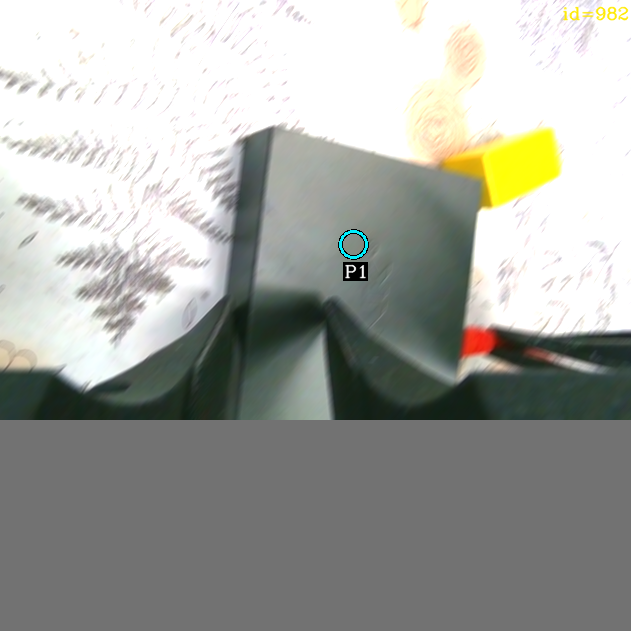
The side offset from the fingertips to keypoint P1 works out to 1.0 inches to the right.
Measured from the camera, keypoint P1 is 6.0 inches away.
